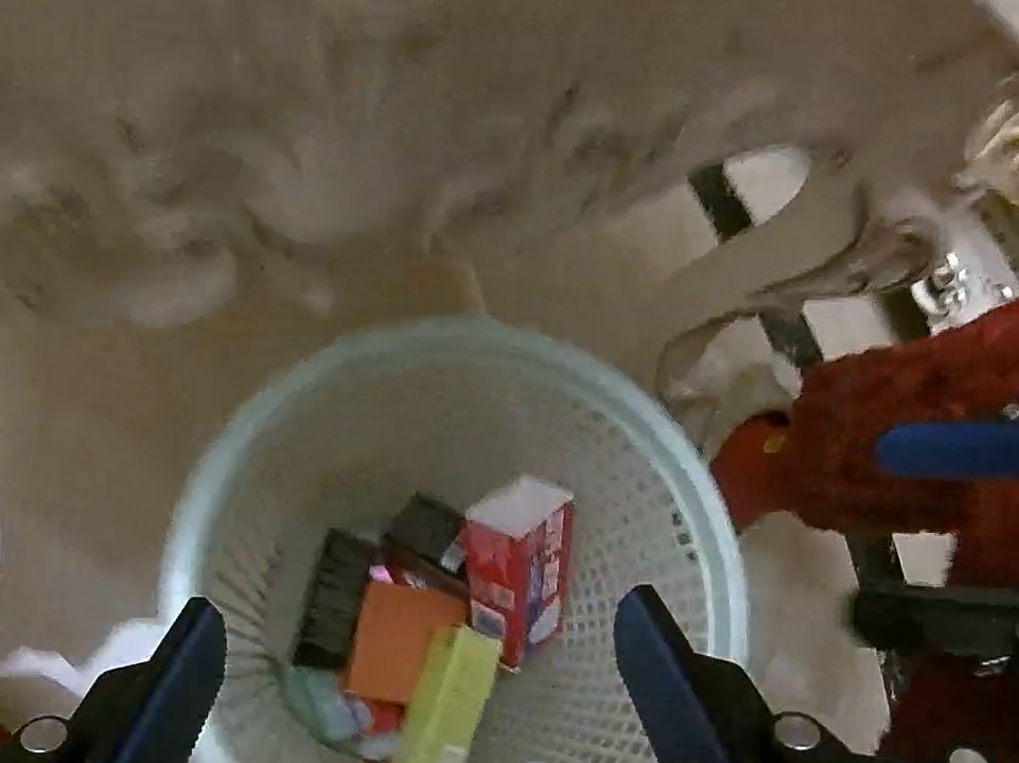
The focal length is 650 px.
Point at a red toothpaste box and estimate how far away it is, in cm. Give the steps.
Position in the image: (520, 569)
Edge pixels: (505, 666), (520, 478)
Span in the image = √((520 − 505)² + (666 − 478)²) = 189 px
Actual span ≈ 10.9 cm
Distance from the camera = focal length × actual span ÷ span in the image = 650 × 10.9 ÷ 189 = 37.5 cm
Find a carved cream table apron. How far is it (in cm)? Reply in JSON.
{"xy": [206, 159], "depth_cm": 15.4}
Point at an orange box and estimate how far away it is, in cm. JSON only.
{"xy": [399, 653], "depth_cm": 35.1}
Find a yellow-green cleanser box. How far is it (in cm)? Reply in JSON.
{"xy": [444, 711], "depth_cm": 33.4}
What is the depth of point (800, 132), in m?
0.258
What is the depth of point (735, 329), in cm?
56.0
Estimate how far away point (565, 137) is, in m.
0.195
